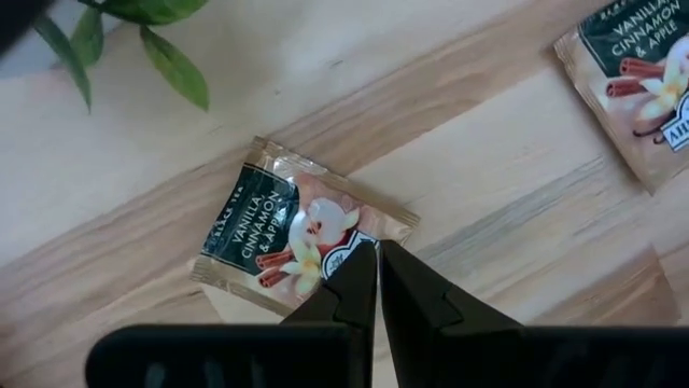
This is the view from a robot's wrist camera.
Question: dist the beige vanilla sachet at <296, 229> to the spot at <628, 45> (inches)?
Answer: 5.9 in

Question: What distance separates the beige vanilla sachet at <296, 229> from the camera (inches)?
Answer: 5.8 in

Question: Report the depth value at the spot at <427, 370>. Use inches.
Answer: 2.4 in

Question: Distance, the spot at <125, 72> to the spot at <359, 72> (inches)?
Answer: 3.6 in

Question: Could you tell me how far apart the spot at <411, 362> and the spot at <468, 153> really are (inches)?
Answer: 3.8 in

